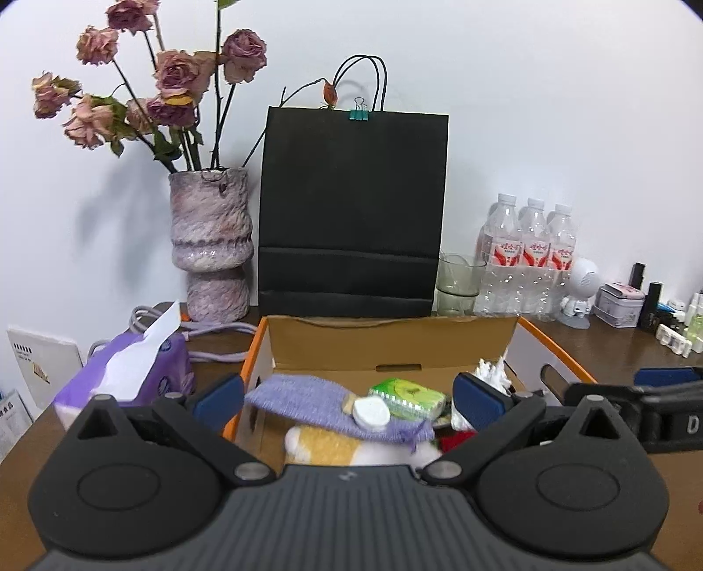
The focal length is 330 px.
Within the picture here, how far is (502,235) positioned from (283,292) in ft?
1.213

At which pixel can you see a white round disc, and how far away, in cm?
(371, 412), 23.2 cm

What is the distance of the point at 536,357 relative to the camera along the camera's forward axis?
35.6 centimetres

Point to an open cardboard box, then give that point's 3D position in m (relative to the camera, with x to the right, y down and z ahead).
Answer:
(395, 343), at (0.057, 0.058, 0.396)

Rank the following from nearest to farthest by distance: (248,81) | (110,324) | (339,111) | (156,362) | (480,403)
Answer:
(480,403), (156,362), (248,81), (339,111), (110,324)

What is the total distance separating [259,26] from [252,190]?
31.4 cm

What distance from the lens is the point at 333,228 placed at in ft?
1.470

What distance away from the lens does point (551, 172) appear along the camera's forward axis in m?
0.514

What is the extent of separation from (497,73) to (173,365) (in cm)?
66.6

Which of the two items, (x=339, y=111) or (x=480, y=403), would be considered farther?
(x=339, y=111)

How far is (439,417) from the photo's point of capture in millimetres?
285

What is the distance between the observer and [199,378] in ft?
1.201

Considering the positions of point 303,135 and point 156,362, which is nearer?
point 156,362

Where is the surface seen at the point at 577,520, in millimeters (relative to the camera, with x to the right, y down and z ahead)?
(40, 39, 36)

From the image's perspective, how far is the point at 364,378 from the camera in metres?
0.391

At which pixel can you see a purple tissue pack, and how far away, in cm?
[128, 374], 22.2 cm

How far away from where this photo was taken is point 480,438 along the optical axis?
0.233ft

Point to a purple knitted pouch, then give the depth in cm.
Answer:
[307, 400], 24.1 cm

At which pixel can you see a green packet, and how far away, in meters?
[408,397], 0.294 meters

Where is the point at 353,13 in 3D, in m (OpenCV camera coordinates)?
(0.008, -0.489, 0.414)

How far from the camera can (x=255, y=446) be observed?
9.98 inches

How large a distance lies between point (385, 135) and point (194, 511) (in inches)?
17.88

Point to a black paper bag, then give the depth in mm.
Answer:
[351, 211], 441 mm
